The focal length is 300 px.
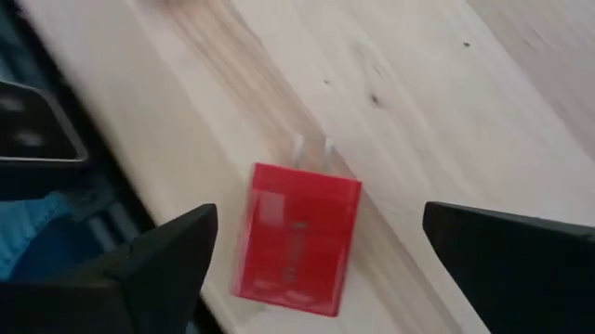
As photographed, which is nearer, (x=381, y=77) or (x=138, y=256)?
(x=138, y=256)

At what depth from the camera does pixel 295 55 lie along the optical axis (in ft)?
0.51

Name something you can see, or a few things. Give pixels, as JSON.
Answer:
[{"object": "flat red plastic rectangle", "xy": [297, 236]}]

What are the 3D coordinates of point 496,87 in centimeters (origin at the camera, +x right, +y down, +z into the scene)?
(9.7, -3.9, 14.6)

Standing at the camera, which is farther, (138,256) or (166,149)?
(166,149)

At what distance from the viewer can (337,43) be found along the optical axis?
6.05 inches

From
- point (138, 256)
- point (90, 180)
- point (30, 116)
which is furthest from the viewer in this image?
point (90, 180)

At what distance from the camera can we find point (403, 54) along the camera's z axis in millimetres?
151

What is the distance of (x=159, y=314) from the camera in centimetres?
7.1

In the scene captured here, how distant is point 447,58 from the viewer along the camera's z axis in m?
0.15

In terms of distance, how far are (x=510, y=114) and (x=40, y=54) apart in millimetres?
249

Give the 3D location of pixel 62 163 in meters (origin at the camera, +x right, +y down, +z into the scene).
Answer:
(-0.103, -0.001, 0.131)

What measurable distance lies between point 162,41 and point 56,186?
89 millimetres

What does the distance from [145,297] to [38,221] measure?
0.14 metres

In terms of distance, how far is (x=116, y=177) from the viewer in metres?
0.16

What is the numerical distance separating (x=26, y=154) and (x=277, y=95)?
0.356ft

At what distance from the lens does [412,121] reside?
0.15 metres

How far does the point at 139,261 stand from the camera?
0.07m
